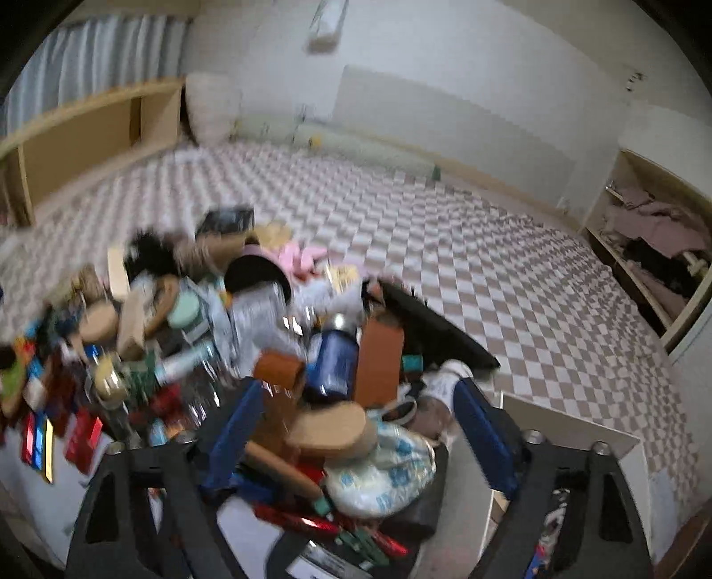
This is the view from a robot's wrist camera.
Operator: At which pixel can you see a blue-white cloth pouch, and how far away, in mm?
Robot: (386, 469), 211 mm
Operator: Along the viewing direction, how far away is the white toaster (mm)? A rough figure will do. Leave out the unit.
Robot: Not found.
